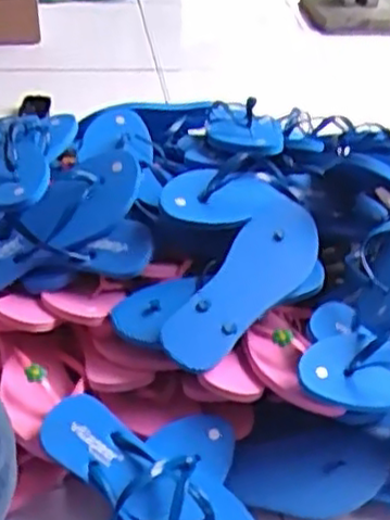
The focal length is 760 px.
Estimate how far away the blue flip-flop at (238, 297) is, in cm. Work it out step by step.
Opposite edges: (170, 356), (311, 216)
True span ≈ 22.4 cm
Apparent span = √((311 - 170)² + (356 - 216)²) = 199 px
Distance = focal length × true span / apparent span = 760 × 22.4 / 199 = 85.5 cm
